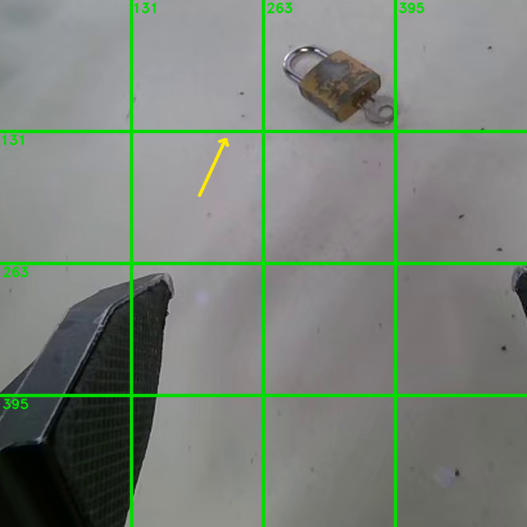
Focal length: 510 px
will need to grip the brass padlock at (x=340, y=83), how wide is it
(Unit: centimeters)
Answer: 2.3 cm
